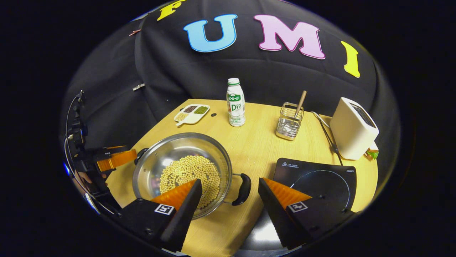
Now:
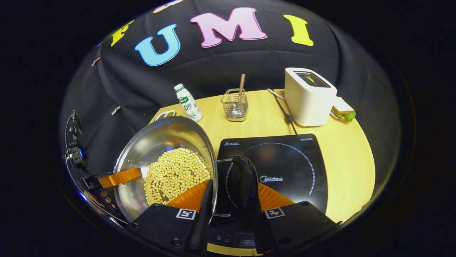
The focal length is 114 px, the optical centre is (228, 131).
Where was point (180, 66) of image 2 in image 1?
[228, 60]
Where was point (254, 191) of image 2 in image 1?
on the gripper
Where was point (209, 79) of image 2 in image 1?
[255, 84]
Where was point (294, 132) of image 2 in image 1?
[339, 163]
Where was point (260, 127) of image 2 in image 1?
[309, 151]
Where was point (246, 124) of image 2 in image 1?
[295, 144]
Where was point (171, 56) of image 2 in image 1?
[223, 46]
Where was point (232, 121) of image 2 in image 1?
[281, 137]
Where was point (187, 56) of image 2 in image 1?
[239, 52]
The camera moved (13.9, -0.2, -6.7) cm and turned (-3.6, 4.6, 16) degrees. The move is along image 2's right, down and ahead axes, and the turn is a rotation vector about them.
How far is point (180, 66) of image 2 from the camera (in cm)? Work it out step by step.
Match in image 1: (228, 60)
Lens distortion: too large to triangulate
Depth ≈ 58.5 cm
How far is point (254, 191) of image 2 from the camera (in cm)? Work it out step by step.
Match in image 1: it moves with the camera, so can't triangulate
Depth ≈ 9.4 cm
